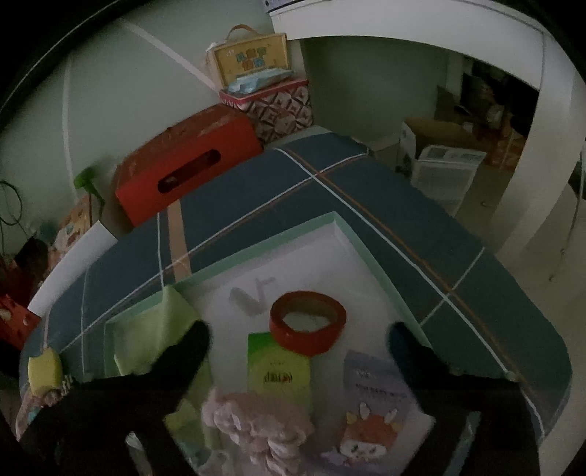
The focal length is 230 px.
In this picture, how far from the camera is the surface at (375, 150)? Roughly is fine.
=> From where the picture was taken, the surface at (375, 150) is about 40 inches away.
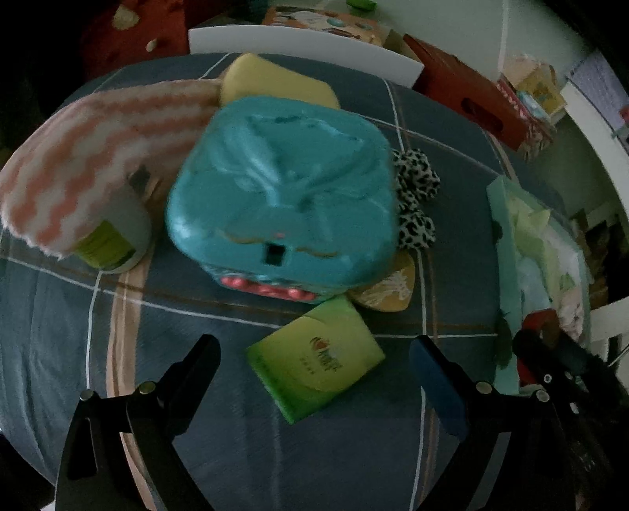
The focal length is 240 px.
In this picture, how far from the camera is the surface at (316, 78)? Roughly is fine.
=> From where the picture was taken, the surface at (316, 78) is about 10 inches away.
